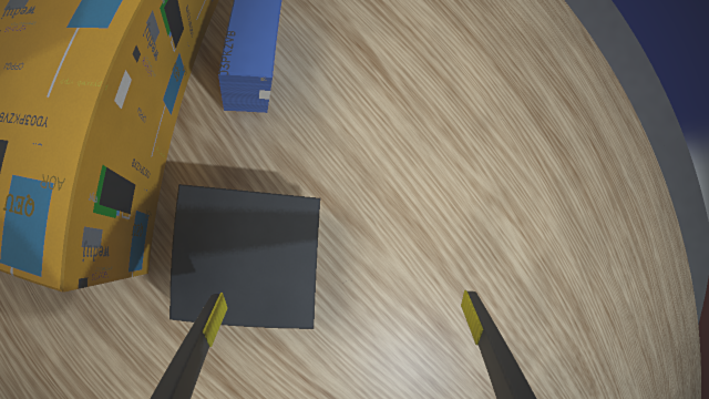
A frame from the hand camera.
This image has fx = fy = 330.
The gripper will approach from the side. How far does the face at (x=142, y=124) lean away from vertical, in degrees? 0
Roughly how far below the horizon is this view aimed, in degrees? 70
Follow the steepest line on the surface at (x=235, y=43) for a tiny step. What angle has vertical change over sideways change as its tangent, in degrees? 0
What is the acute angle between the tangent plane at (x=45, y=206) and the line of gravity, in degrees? 90
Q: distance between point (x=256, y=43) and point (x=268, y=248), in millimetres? 94
